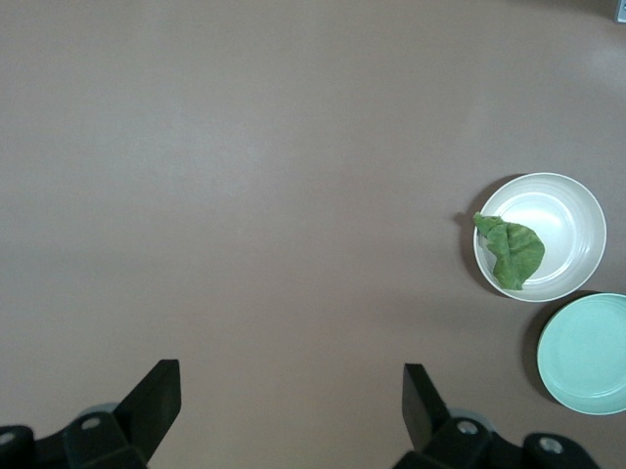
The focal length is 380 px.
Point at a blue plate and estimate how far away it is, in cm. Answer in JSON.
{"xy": [581, 354], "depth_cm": 60.3}
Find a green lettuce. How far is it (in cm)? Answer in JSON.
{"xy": [515, 244], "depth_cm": 57.4}
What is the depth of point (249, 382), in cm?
62.9
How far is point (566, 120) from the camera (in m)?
0.575
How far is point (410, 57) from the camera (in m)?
0.571
